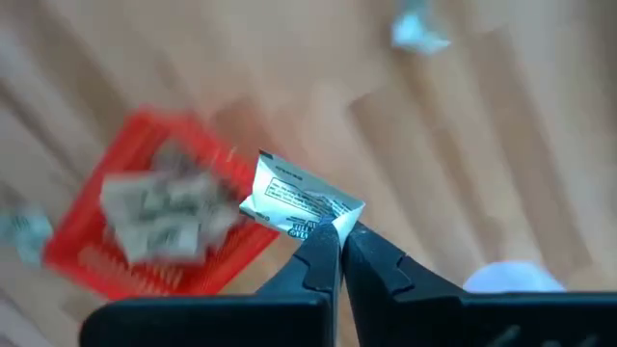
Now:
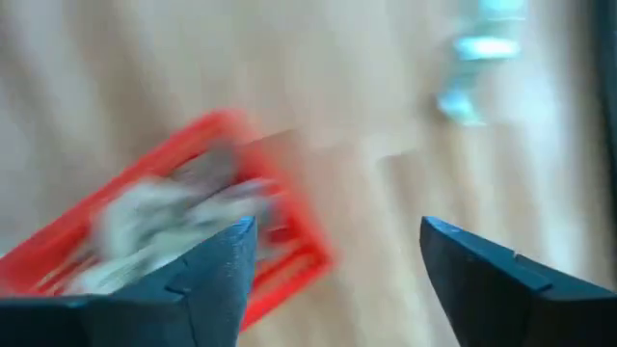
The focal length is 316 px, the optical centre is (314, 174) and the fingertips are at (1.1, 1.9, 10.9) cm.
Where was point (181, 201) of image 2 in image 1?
[162, 184]
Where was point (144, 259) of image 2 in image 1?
[161, 233]
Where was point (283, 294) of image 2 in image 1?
[247, 259]
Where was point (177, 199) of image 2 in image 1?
[157, 183]
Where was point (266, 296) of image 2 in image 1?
[234, 264]
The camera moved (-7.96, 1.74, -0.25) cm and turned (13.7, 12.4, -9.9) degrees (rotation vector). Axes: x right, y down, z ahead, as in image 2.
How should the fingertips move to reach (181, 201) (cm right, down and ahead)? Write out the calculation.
In image 1: (162, 184)
Lens distortion: small
With the camera's turn undone = (162, 184) rotated by (-13.7, -12.4, 9.9) degrees = (54, 231)
Parallax in x = 54 − 181 = -127 px
Pixels from centre = 54 − 314 = -260 px
Depth = (focal length × move right − pixels from centre × move ahead) / parallax = (316 × (-7.96) − (-260) × (-0.25)) / (-127) = (-2515.36 − 65) / (-127) = -2580.36 / (-127) = 20.3 cm
Right of the camera = (x − centre x) × depth / focal length = (181 − 314) × 20.3 / 316 = -8.5 cm
Down from the camera = (y − centre y) × depth / focal length = (201 − 174) × 20.3 / 316 = 1.7 cm
Offset = (right, down, depth) − fingertips = (-8.5, 1.7, 20.3) − (1.1, 1.9, 10.9) = (-9.6, -0.2, 9.4) cm
Between the fingers? no
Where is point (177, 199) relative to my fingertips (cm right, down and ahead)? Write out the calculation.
In image 1: (157, 183)
Lens distortion: small
With the camera's turn undone = (157, 183) rotated by (-13.7, -12.4, 9.9) degrees = (47, 228)
Parallax in x = 47 − 177 = -130 px
Pixels from centre = 47 − 314 = -267 px
Depth = (focal length × move right − pixels from centre × move ahead) / parallax = (316 × (-7.96) − (-267) × (-0.25)) / (-130) = (-2515.36 − 66.75) / (-130) = -2582.11 / (-130) = 19.9 cm
Right of the camera = (x − centre x) × depth / focal length = (177 − 314) × 19.9 / 316 = -8.6 cm
Down from the camera = (y − centre y) × depth / focal length = (199 − 174) × 19.9 / 316 = 1.6 cm
Offset = (right, down, depth) − fingertips = (-8.6, 1.6, 19.9) − (1.1, 1.9, 10.9) = (-9.7, -0.3, 9.0) cm
Between the fingers? no
